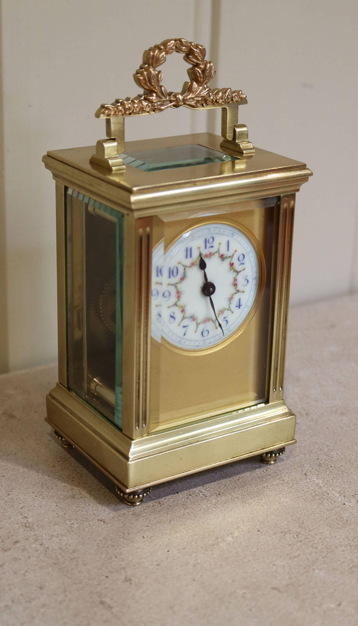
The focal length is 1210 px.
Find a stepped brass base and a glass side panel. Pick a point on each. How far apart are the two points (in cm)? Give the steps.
Stepped brass base: pixel (169, 442), depth ≈ 39.8 cm
Glass side panel: pixel (94, 303), depth ≈ 40.5 cm
Offset in the image plane ≈ 5.2 cm
Depth offset = 40.5 - 39.8 = 0.7 cm
Total distance = √(offset in the image plane² + depth offset²) = √(5.2² + 0.7²) = 5.2 cm
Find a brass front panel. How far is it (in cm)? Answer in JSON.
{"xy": [228, 358], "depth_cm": 40.8}
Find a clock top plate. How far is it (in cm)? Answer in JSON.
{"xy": [181, 178], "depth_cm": 37.4}
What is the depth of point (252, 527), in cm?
39.2
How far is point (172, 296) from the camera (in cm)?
38.8
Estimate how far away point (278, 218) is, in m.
0.398
